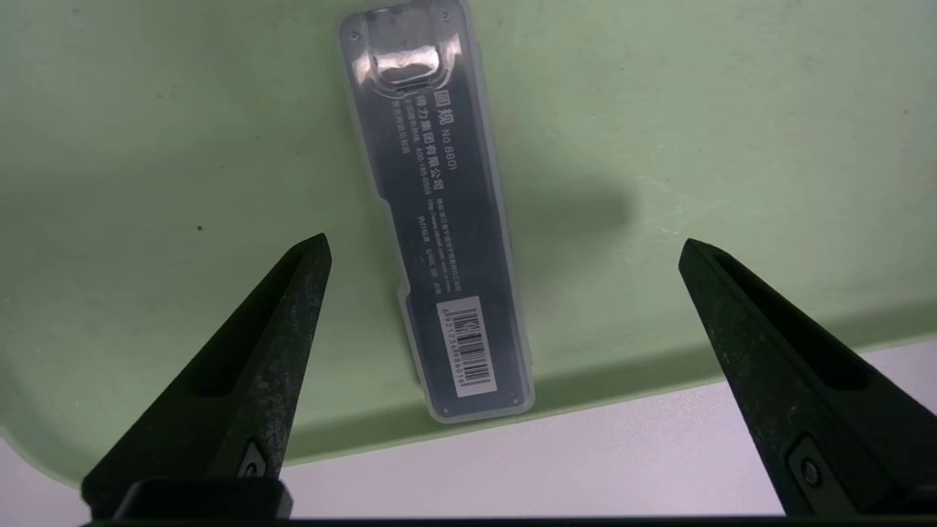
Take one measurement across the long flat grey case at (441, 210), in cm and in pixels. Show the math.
Real span ≈ 3.2 cm
Endpoints: (391, 219), (502, 200)
Span in the image = √((502 − 391)² + (219 − 200)²) = 113 px
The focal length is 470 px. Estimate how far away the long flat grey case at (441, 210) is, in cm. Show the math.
Depth = focal length × real span ÷ span in the image = 470 × 3.2 ÷ 113 = 13.3 cm
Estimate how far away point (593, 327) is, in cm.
16.1
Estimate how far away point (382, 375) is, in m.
0.167
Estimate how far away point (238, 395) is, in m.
0.074
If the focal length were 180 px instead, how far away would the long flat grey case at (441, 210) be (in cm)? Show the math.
Depth = focal length × real span ÷ span in the image = 180 × 3.2 ÷ 113 = 5.1 cm
